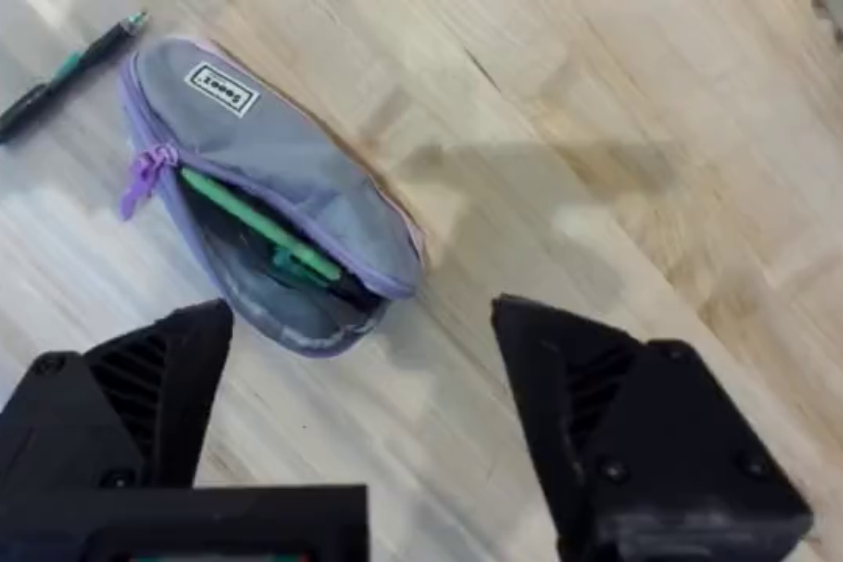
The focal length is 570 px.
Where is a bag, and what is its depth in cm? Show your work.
Location: (217, 127)
Edge pixels: (121, 88), (385, 307)
Apparent span = sqrt((385 - 121)^2 + (307 - 88)^2) = 343 px
Real span ≈ 20.0 cm
Depth = focal length * real span / apparent span = 570 * 20.0 / 343 = 33.2 cm
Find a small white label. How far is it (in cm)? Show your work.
Location: (234, 96)
Edge pixels: (192, 69), (250, 106)
Apparent span = sqrt((250 - 192)^2 + (106 - 69)^2) = 69 px
Real span ≈ 4.0 cm
Depth = focal length * real span / apparent span = 570 * 4.0 / 69 = 33.0 cm
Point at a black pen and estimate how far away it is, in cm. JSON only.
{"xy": [27, 110], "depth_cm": 39.6}
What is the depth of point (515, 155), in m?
0.38
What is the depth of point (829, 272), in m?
0.37
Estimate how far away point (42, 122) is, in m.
0.41
